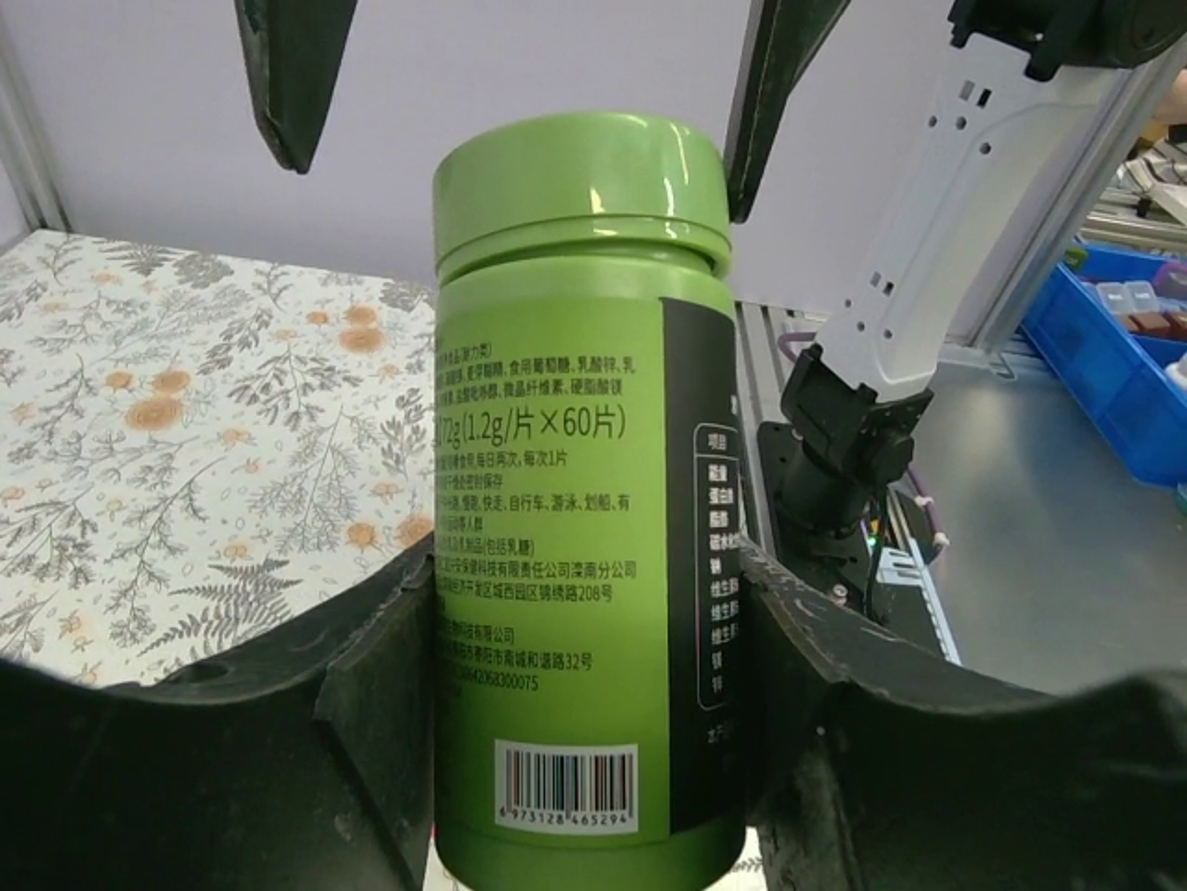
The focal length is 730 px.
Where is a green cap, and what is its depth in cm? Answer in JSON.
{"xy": [553, 180], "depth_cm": 9.7}
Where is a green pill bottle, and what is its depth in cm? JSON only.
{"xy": [587, 769], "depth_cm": 9.4}
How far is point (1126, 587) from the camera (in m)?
0.564
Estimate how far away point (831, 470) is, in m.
0.517
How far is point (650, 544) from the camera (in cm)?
9.7
